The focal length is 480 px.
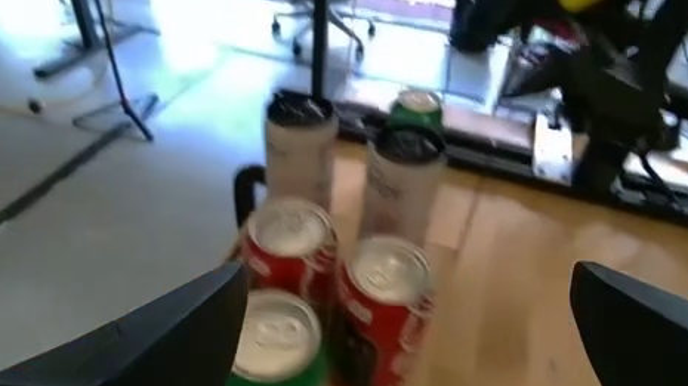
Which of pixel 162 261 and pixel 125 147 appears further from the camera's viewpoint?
pixel 125 147

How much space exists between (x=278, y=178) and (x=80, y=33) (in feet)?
9.74

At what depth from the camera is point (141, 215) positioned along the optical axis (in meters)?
1.79

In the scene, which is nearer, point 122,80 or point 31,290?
point 31,290

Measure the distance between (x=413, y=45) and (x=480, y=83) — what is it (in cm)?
61.6

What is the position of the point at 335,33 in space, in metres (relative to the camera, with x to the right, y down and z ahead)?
(-0.057, -1.079, 3.248)

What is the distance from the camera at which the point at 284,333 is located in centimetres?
25.9

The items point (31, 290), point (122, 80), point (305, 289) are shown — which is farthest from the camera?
point (122, 80)

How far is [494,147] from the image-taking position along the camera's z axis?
70.2 cm

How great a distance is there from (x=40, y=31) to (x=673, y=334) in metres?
3.61

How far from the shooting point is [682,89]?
80.2 cm

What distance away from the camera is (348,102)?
2.492 feet

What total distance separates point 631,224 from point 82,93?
2.54 metres

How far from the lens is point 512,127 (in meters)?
0.75

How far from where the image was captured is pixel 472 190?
2.114 feet

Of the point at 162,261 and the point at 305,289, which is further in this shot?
the point at 162,261

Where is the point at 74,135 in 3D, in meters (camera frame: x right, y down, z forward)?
(-1.199, -0.257, 2.165)

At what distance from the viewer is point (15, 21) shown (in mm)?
3060

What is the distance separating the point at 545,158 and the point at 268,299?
1.760ft

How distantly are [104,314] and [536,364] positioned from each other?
1.36m

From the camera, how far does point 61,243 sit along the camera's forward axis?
5.435 feet

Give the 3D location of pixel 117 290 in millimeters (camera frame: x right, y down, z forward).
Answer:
(-708, 306, 1514)

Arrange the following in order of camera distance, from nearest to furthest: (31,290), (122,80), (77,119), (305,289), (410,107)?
(305,289)
(410,107)
(31,290)
(77,119)
(122,80)
